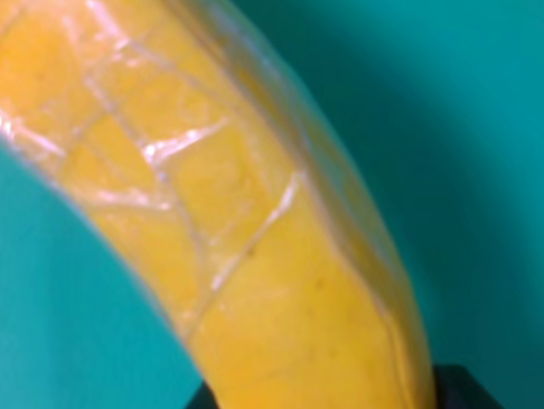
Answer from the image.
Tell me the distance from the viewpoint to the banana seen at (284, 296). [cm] Around 9.1 centimeters.
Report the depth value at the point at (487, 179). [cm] Around 17.4 centimeters.
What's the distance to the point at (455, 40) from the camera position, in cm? Around 16.8 centimeters.
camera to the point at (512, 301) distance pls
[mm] Around 181 millimeters.
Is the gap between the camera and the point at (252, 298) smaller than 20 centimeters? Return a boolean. True
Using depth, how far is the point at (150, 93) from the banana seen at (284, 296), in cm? Around 3.2 centimeters.
